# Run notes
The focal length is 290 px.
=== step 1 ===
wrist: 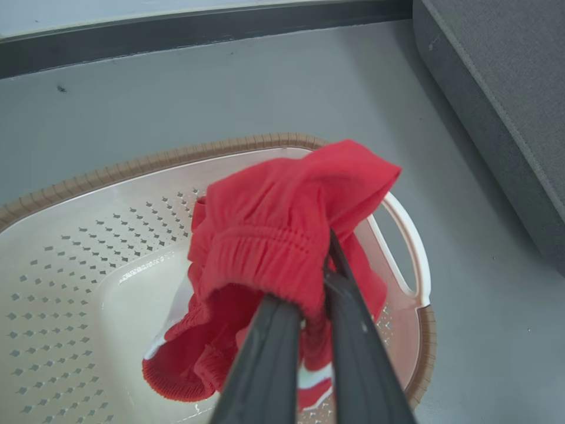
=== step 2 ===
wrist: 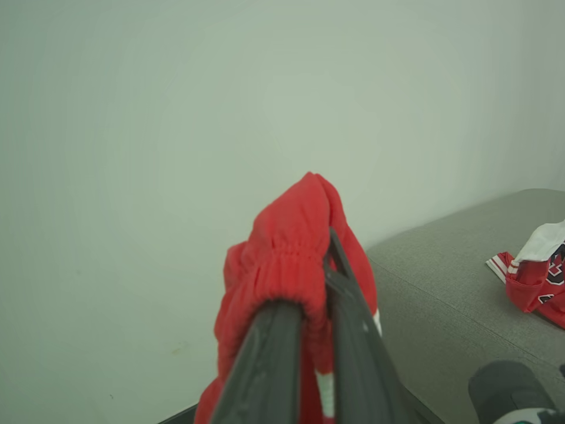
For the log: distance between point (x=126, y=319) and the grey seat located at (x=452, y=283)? Approximately 23.1 inches.
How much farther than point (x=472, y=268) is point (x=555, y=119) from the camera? Depth difference is 22.2 inches.
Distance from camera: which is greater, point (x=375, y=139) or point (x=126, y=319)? Point (x=375, y=139) is further.
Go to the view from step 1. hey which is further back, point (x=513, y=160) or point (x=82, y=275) point (x=513, y=160)
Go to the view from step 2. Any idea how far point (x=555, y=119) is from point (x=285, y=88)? Roughly 51.5 inches in a straight line.
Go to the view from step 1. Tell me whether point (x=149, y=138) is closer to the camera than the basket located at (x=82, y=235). No
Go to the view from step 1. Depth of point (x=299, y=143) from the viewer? Around 9.7 inches.
